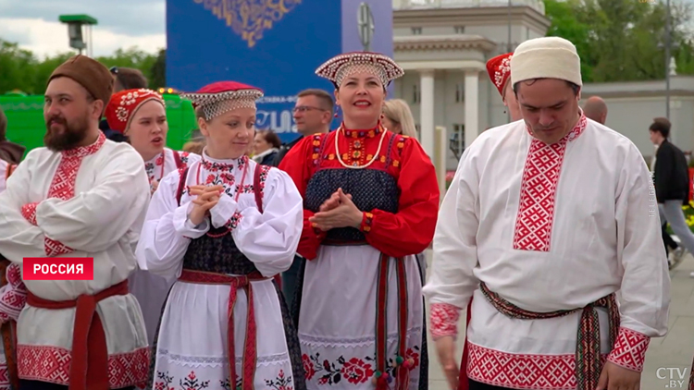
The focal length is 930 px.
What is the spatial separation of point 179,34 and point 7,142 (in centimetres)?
573

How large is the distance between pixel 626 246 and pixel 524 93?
0.57 m

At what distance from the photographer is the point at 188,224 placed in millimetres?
3756

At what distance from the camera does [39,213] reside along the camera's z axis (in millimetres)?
4105

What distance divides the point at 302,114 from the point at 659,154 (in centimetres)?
561

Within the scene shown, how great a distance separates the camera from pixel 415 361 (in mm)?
4555

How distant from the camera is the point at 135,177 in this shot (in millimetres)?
4289

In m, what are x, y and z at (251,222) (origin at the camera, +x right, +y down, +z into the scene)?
(-0.39, 0.11, 3.77)

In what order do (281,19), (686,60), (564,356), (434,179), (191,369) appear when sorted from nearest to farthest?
(564,356) → (191,369) → (434,179) → (281,19) → (686,60)

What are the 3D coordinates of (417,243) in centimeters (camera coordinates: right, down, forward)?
(33, 23, 438)

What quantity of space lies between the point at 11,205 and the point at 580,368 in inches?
105

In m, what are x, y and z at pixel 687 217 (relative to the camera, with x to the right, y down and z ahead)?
(5.28, 0.35, 14.38)

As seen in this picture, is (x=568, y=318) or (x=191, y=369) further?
(x=191, y=369)

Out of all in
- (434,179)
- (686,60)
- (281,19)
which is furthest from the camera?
(686,60)

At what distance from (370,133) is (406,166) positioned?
257 mm

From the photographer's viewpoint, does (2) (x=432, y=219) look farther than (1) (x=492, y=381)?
Yes

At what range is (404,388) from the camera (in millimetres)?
4500

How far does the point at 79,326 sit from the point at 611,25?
57375 millimetres

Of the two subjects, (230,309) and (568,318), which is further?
(230,309)

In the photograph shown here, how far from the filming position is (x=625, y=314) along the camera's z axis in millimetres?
2875

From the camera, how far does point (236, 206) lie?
12.5 feet

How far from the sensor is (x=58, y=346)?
419 cm

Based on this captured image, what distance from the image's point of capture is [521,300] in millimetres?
2947
